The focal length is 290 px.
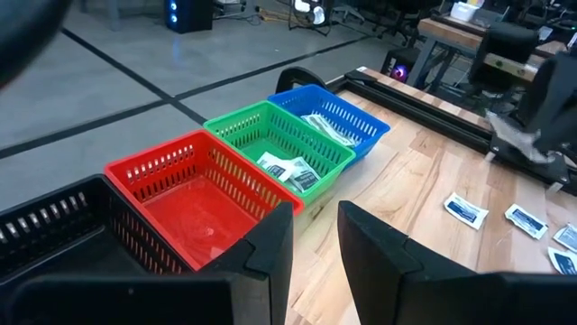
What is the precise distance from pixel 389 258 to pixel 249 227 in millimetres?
256

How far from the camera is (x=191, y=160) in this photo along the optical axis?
33.0cm

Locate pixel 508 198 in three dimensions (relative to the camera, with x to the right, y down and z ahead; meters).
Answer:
(0.335, 0.050, 0.445)

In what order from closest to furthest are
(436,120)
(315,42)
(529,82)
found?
(529,82) < (436,120) < (315,42)

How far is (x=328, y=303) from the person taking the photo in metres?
0.262

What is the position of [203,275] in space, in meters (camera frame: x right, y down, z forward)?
(-0.011, 0.013, 0.035)

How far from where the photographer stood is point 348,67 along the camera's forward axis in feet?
10.693

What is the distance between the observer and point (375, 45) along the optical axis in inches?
165.68

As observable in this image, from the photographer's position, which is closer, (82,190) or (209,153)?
(82,190)

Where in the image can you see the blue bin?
(329, 126)

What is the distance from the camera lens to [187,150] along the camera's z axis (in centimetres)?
32.1

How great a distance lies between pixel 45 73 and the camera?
204.6cm

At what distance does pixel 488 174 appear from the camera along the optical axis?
488 mm

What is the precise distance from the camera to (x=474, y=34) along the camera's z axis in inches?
63.97

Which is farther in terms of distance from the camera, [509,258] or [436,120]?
[436,120]

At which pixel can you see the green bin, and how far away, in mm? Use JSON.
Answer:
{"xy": [288, 170], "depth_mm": 357}

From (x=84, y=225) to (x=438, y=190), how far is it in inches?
17.17

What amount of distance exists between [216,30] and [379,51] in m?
2.157

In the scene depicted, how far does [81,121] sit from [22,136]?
280mm
